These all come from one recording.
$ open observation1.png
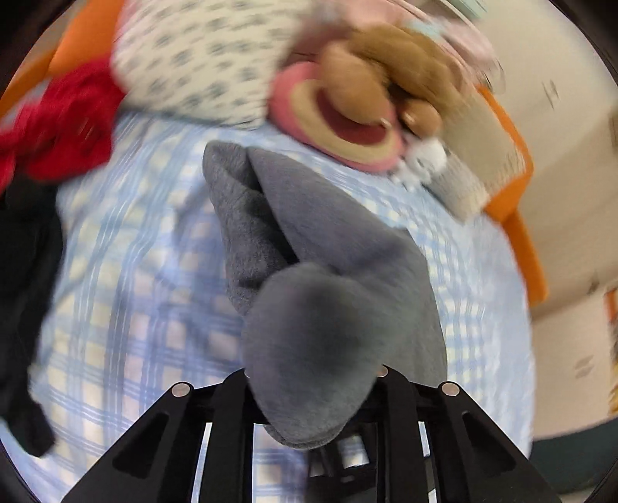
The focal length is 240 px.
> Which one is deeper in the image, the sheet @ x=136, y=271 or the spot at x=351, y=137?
the spot at x=351, y=137
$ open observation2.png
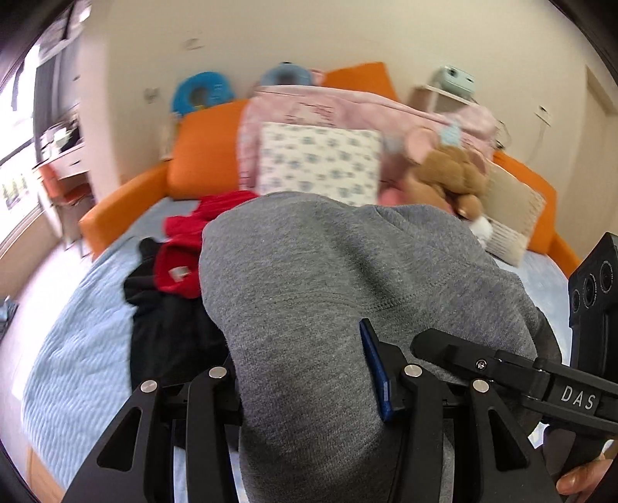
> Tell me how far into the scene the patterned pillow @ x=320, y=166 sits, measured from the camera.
65.3 centimeters
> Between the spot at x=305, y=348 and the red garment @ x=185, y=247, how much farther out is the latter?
38.0 centimeters
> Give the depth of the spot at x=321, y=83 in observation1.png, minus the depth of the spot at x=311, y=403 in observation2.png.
29.0 centimeters
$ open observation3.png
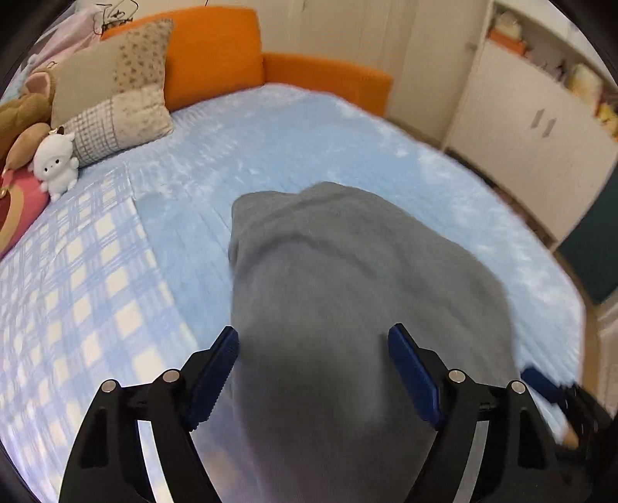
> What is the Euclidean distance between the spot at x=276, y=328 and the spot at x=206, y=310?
9.5 centimeters
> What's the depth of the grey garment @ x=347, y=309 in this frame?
12.5 centimeters
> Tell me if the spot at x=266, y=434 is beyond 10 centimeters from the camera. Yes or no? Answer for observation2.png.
no
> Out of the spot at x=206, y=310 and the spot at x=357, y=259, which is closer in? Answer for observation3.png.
the spot at x=357, y=259
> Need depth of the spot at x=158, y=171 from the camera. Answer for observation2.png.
80.5 centimeters
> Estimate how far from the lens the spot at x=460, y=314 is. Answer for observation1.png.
43.3 centimeters
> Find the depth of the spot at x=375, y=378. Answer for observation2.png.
7.8 centimeters
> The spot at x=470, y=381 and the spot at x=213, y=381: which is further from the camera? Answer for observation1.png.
the spot at x=470, y=381
